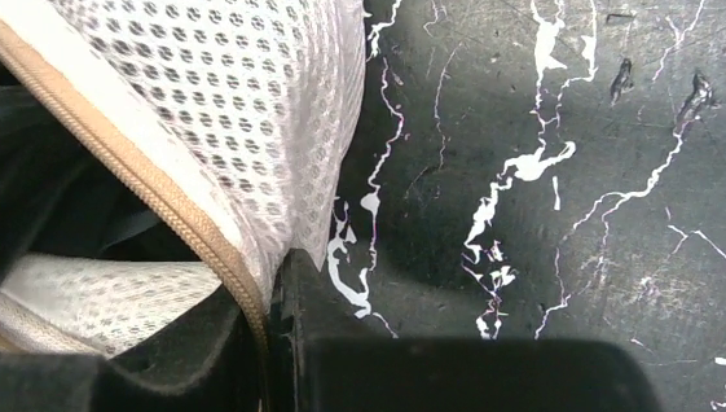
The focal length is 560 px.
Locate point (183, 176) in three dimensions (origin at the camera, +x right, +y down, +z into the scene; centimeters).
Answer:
(-3.4, -0.5, 10.1)

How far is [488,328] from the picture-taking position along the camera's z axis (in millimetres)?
208

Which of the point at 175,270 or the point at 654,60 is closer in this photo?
the point at 175,270

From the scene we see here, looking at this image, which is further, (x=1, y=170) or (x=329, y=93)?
(x=329, y=93)

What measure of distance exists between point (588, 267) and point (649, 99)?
57mm

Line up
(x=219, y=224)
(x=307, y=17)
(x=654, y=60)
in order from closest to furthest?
(x=219, y=224)
(x=307, y=17)
(x=654, y=60)

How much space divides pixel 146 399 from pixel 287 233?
76mm

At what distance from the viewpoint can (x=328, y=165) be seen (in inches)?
5.50

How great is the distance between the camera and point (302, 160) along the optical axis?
0.130 metres

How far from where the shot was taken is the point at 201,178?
0.104 m

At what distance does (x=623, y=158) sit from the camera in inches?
7.33

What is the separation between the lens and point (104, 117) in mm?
101

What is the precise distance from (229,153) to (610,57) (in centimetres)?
12.9

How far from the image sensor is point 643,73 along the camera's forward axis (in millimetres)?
180

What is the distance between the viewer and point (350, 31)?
0.158m

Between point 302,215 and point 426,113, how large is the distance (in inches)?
3.37

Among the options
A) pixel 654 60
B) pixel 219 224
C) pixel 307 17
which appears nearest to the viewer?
pixel 219 224

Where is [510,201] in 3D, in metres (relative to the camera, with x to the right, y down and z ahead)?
(0.049, -0.002, 0.198)

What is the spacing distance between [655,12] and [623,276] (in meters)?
0.083

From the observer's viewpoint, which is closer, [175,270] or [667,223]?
[175,270]

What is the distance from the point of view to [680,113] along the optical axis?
0.590ft

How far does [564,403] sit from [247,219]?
0.086 metres

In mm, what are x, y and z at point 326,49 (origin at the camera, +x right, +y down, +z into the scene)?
(-9, -37, 133)
